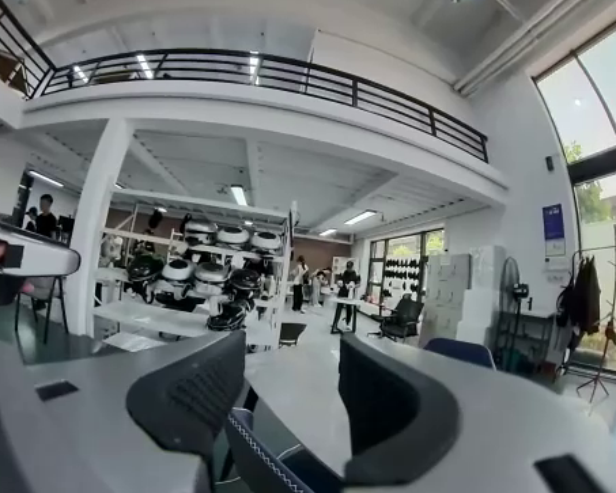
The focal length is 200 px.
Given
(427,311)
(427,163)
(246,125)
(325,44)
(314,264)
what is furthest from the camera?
(314,264)

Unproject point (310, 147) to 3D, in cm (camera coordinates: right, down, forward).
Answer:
(3.9, -109.1, 210.5)

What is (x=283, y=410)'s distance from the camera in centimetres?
45.6

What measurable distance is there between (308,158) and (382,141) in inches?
44.08

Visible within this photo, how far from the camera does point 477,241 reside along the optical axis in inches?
123.11

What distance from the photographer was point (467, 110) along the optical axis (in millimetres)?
3079

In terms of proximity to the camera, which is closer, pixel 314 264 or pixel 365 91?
pixel 365 91

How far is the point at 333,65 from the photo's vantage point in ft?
8.434

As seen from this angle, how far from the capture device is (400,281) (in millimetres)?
5321

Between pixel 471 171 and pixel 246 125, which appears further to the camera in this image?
pixel 471 171

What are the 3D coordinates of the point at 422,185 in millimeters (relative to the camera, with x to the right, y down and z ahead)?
(1967, -1022, 3193)

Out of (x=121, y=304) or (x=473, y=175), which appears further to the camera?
(x=473, y=175)

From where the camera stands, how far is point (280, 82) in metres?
2.219

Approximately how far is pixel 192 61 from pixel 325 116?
2.084 meters

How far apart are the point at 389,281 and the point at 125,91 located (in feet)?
21.998

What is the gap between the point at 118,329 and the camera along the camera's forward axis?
2023 millimetres

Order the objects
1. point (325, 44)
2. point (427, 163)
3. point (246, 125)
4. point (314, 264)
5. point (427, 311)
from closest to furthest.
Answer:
point (246, 125) < point (427, 163) < point (325, 44) < point (427, 311) < point (314, 264)

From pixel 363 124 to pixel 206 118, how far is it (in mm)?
1688

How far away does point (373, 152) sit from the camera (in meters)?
2.087

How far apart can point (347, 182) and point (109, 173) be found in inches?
135.02

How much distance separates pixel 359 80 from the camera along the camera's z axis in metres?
2.364

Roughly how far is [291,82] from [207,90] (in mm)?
1109

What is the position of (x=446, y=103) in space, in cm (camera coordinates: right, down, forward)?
(267.6, -264.3, 297.4)
